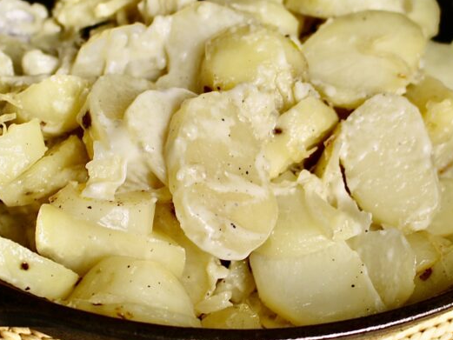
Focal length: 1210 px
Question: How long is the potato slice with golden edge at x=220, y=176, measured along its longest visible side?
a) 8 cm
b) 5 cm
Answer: b

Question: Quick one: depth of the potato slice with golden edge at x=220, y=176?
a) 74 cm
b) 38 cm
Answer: b

